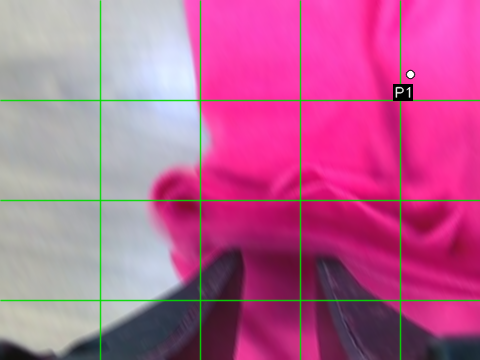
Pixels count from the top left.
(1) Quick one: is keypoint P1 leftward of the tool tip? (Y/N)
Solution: N
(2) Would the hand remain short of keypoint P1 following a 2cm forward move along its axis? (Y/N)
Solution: Y
